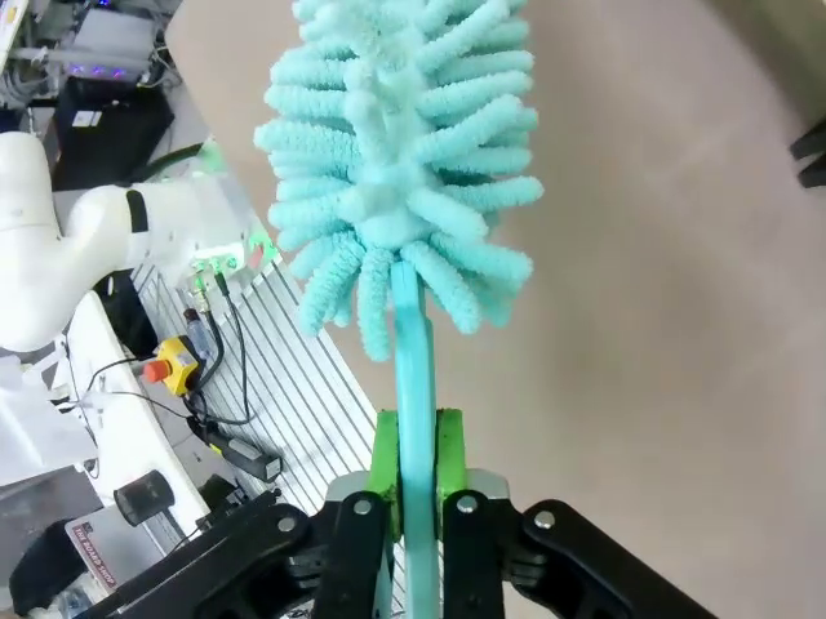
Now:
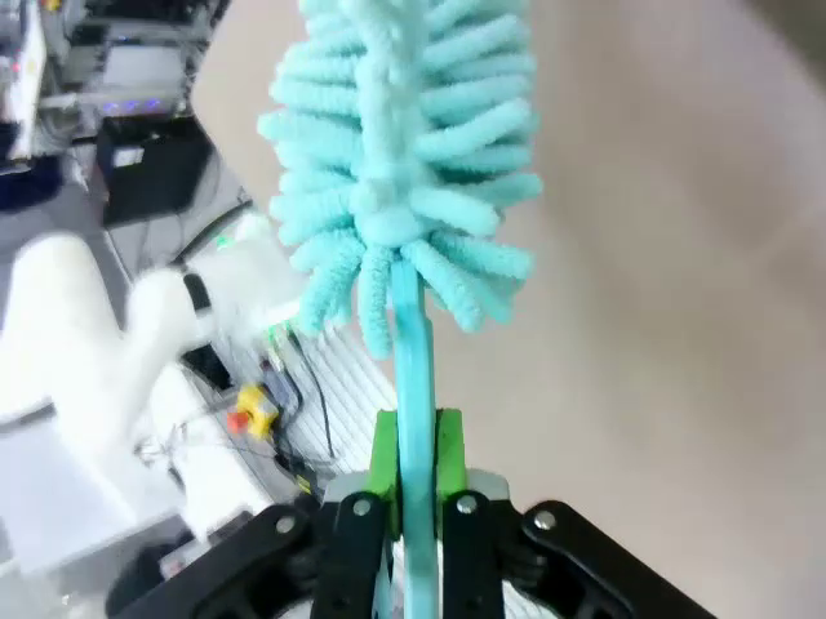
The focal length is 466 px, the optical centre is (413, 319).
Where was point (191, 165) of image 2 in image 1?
[144, 137]
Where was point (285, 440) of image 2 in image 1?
[200, 396]
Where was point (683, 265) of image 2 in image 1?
[608, 179]
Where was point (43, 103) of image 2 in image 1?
[14, 53]
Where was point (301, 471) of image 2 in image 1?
[213, 431]
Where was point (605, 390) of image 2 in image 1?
[528, 305]
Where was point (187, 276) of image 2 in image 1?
[130, 192]
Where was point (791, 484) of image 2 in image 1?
[724, 416]
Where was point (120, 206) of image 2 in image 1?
[71, 166]
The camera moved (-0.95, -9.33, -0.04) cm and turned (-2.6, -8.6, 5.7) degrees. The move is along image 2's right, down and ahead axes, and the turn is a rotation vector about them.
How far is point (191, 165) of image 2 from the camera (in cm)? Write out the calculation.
Same point in image 1: (144, 137)
Lens distortion: too large to triangulate
Depth by eye ≈ 189.8 cm
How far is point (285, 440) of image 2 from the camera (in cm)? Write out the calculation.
Same point in image 1: (200, 396)
Lens distortion: too large to triangulate
Depth by eye ≈ 86.0 cm
